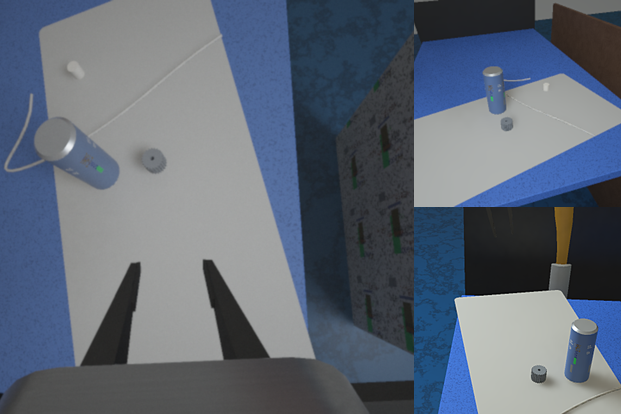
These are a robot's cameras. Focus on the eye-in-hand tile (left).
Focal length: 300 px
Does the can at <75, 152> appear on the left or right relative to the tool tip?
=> left
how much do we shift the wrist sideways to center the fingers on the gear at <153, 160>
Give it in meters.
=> 0.019 meters left
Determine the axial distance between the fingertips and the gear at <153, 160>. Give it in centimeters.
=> 28.5 centimeters
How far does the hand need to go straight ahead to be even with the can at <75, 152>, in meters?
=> 0.208 meters
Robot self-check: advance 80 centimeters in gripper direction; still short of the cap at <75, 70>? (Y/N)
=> N
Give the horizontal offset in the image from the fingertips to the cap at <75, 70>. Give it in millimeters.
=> 148 millimeters left
